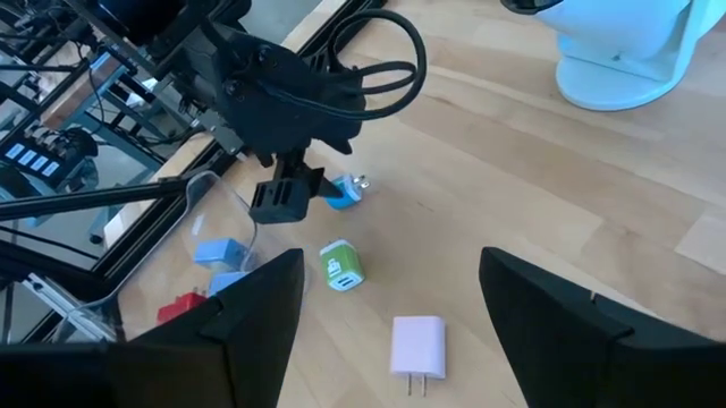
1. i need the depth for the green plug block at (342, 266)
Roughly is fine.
Maybe 36 centimetres.
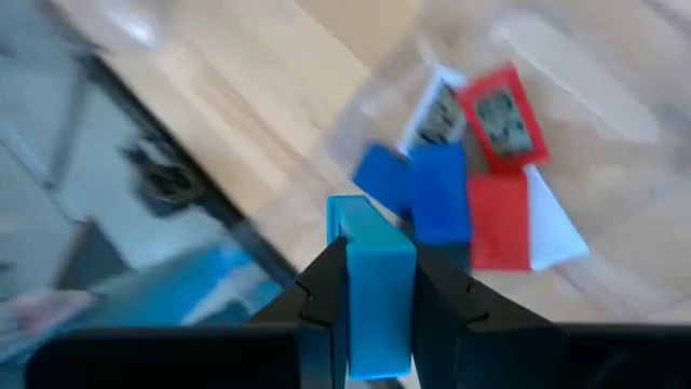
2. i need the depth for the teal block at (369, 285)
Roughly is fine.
Maybe 8 centimetres.
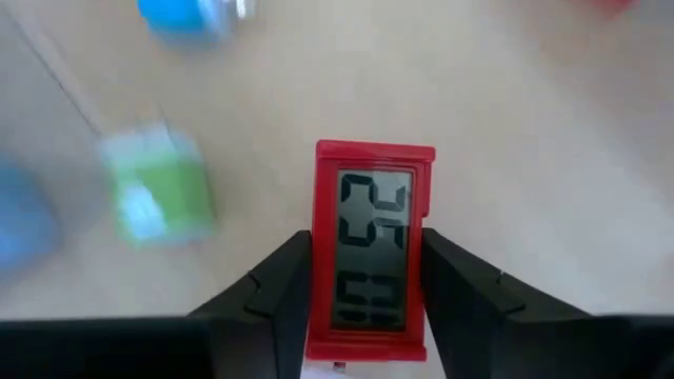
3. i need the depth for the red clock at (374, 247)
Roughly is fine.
Maybe 10 centimetres.
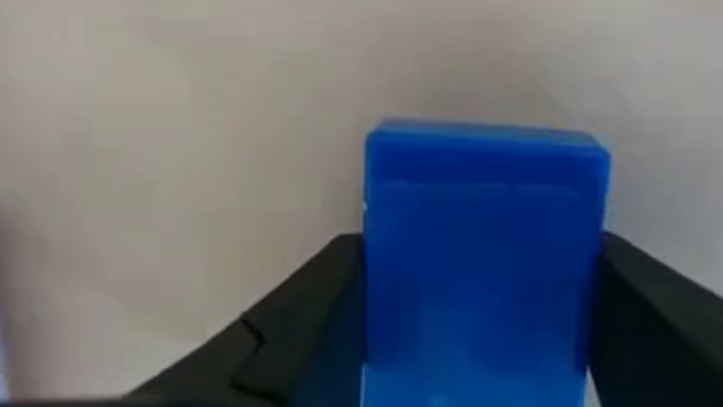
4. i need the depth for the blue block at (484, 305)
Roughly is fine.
Maybe 10 centimetres.
